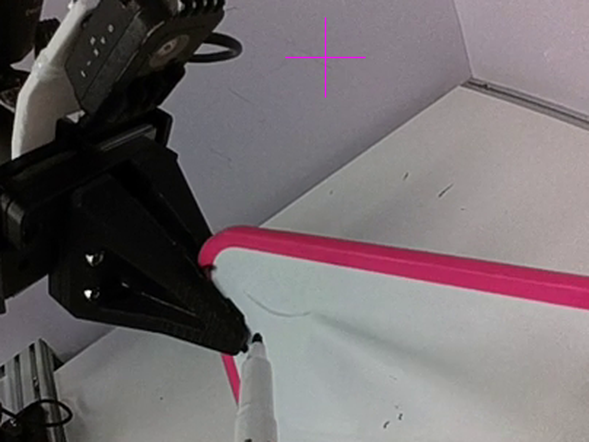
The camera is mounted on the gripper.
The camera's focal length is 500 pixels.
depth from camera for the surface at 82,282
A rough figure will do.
7 inches
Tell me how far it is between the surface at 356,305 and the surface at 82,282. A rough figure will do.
4 inches
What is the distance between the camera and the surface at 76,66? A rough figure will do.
6 inches
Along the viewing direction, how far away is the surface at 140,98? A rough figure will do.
6 inches
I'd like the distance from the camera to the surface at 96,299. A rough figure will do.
7 inches
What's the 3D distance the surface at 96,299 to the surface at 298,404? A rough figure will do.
4 inches
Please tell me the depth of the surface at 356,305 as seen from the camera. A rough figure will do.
6 inches
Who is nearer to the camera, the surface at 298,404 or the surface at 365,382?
The surface at 365,382
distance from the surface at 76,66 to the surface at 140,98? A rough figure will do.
1 inch
